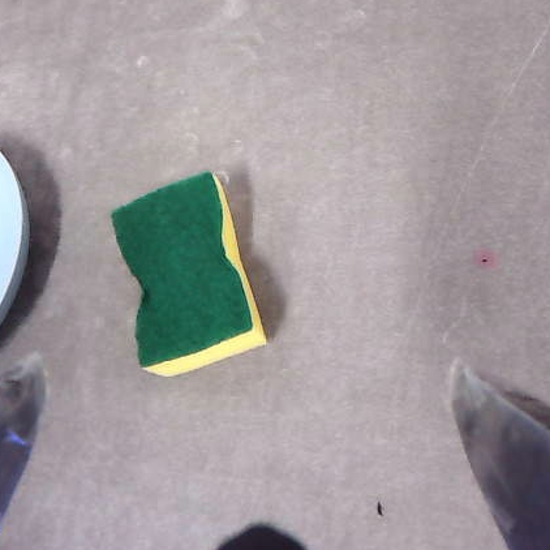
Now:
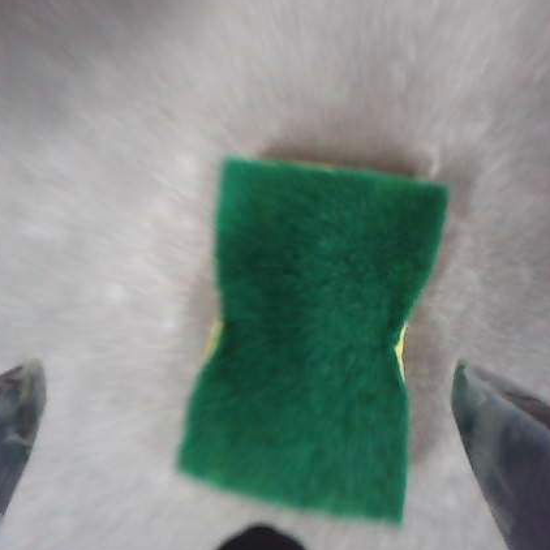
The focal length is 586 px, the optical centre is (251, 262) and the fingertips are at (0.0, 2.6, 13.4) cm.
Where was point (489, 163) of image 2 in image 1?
[251, 164]
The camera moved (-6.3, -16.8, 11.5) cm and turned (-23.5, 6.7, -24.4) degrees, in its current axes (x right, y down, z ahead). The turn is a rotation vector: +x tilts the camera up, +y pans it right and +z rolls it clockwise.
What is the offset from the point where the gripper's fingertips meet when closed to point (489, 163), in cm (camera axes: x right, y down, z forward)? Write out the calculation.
In image 1: (251, 164)
Lens distortion: small
Corrected for the turn = (251, 164) rotated by (23.5, -6.7, 24.4) degrees = (282, -116)
Shift in y = -116 − 163 = -279 px
Pixels from centre = -116 − 262 = -378 px
Depth = (focal length × move down − pixels from centre × move ahead) ÷ shift = (586 × (-16.8) − (-378) × 11.5) ÷ (-279) = (-9844.8 − (-4347)) ÷ (-279) = -5497.8 ÷ (-279) = 19.7 cm
Right of the camera = (x − centre x) × depth ÷ focal length = (489 − 251) × 19.7 ÷ 586 = 8.0 cm
Down from the camera = (y − centre y) × depth ÷ focal length = (163 − 262) × 19.7 ÷ 586 = -3.3 cm
Offset = (right, down, depth) − fingertips = (8.0, -3.3, 19.7) − (0.0, 2.6, 13.4) = (8.0, -5.9, 6.3) cm
Between the fingers? no
